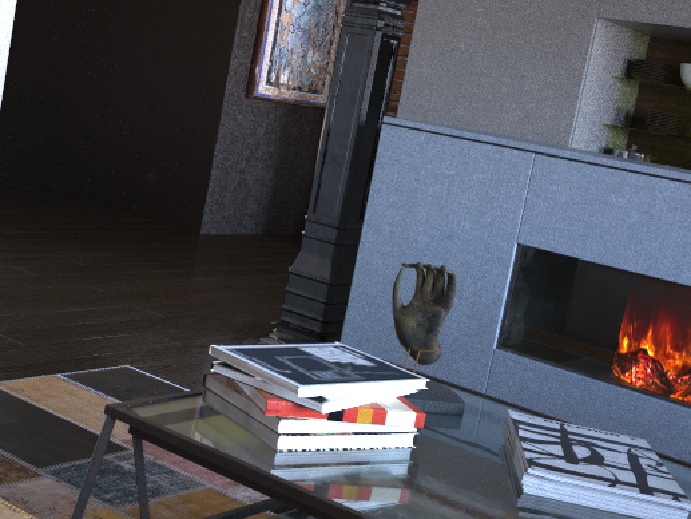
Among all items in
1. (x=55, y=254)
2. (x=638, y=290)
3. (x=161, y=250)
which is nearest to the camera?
(x=638, y=290)

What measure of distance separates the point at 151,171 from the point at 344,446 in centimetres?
499

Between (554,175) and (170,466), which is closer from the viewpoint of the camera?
(170,466)

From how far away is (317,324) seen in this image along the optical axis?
3825 millimetres

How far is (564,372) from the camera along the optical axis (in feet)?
10.6

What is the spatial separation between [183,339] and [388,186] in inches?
35.6

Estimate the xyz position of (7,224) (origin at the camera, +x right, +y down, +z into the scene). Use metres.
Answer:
(-1.59, -0.16, 5.45)

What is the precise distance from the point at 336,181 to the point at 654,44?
2.93 meters

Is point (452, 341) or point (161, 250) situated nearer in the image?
point (452, 341)

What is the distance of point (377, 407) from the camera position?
1.68 m

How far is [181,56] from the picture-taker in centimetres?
637

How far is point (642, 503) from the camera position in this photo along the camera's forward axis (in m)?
1.65

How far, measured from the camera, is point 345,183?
3.78 metres

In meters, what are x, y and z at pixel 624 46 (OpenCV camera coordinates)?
(1.35, -1.04, 5.90)

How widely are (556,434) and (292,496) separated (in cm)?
56

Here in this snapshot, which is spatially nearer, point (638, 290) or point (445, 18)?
point (638, 290)

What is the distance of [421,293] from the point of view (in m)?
2.15

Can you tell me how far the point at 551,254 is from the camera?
325 cm

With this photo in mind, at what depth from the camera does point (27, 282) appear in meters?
4.26

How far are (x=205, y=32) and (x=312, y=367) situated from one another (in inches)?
190

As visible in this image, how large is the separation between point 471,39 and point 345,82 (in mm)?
2258

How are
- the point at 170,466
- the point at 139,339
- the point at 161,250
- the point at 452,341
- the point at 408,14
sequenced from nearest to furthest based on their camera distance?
1. the point at 170,466
2. the point at 452,341
3. the point at 139,339
4. the point at 161,250
5. the point at 408,14

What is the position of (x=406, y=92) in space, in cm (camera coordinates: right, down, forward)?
(31, -85, 609)
